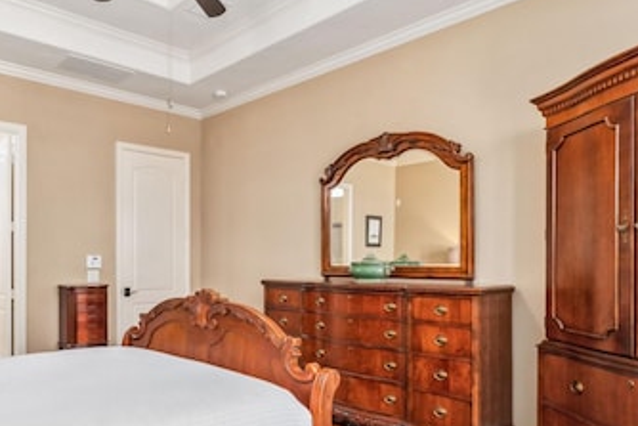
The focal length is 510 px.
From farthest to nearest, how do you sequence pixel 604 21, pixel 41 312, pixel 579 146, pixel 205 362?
1. pixel 41 312
2. pixel 604 21
3. pixel 579 146
4. pixel 205 362

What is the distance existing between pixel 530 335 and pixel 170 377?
7.63ft

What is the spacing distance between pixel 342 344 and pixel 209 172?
8.81 ft

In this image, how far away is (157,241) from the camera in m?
5.00

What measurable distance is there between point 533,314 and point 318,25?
2.35 meters

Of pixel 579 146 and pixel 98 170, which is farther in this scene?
pixel 98 170

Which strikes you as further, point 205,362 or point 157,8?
point 157,8

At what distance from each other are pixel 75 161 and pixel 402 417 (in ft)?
11.2

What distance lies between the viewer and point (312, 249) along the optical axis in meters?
4.49

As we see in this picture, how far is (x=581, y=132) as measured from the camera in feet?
9.05

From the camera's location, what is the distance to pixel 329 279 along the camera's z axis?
430 cm

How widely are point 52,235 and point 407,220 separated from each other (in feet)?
9.65

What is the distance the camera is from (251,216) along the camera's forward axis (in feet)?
16.4

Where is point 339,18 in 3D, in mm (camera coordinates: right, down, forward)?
(84, -1290, 3722)

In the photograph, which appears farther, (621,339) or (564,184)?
(564,184)

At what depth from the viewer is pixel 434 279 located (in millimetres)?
3738

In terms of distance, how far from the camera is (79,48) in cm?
388

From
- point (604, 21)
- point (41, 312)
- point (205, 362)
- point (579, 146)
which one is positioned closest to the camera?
point (205, 362)

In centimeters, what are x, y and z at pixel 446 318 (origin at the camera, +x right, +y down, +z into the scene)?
(70, 63, 314)

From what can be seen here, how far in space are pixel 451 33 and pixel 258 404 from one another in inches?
119

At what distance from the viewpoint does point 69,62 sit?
13.1ft

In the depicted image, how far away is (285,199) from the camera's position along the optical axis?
4739 mm

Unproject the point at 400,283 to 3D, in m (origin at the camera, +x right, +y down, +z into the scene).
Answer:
(0.52, 0.51, 3.70)
